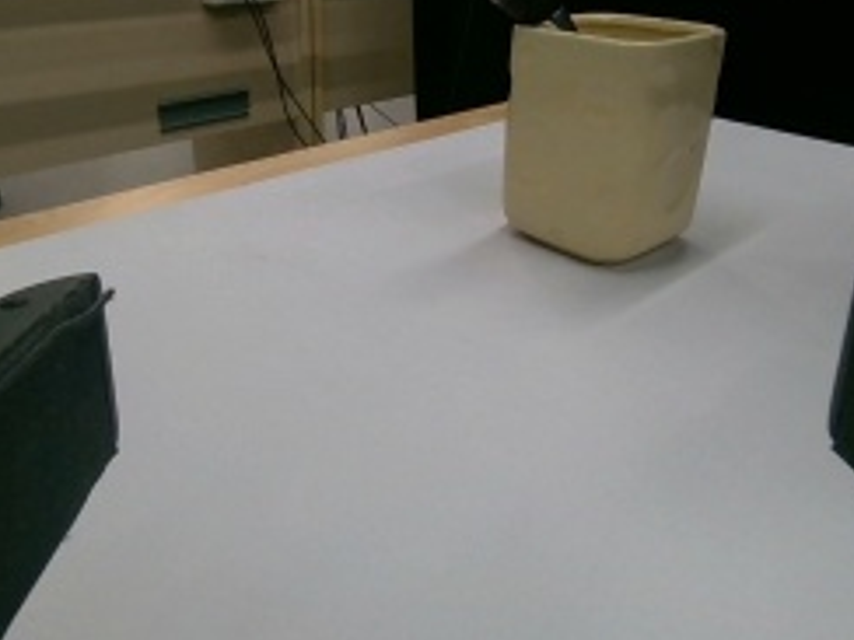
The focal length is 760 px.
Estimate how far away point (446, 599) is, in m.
0.19
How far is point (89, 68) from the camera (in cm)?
137.9
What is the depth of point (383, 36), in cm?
174.2
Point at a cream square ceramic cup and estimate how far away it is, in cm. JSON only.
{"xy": [614, 96], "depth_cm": 32.9}
